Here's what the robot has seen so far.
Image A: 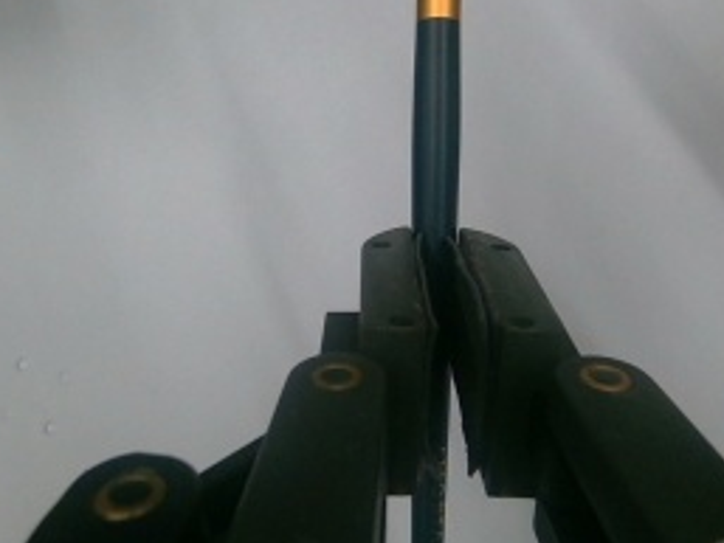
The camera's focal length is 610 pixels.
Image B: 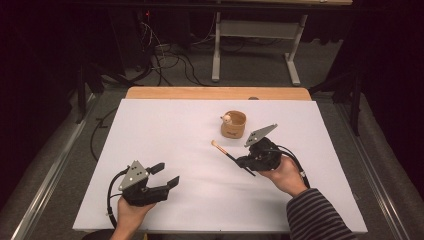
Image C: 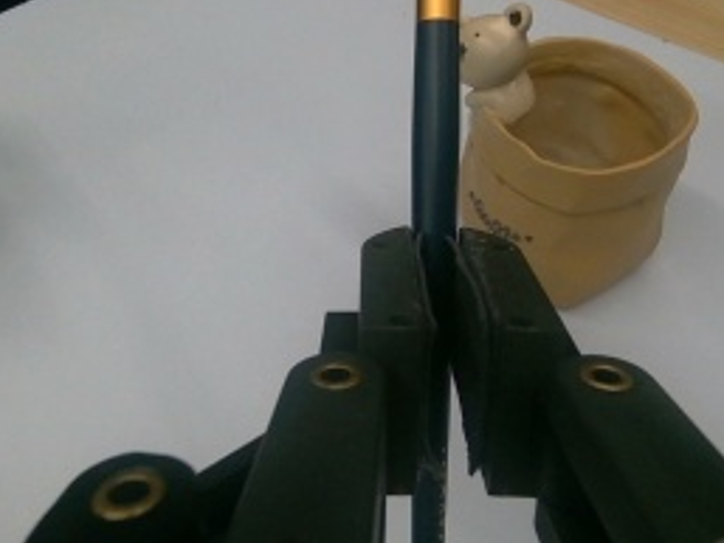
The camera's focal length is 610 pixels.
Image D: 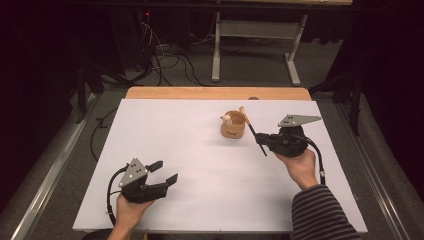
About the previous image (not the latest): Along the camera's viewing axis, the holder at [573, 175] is 19 cm out.
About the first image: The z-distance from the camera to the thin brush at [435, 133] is 8 cm.
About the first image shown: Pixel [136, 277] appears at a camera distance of 19 cm.
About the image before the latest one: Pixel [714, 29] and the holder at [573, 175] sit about 28 cm from each other.
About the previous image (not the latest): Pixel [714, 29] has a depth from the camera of 38 cm.
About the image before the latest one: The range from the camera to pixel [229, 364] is 26 cm.
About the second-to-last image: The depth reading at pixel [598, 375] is 7 cm.
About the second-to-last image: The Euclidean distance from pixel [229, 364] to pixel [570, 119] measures 18 cm.
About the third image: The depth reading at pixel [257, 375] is 25 cm.
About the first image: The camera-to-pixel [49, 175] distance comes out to 21 cm.
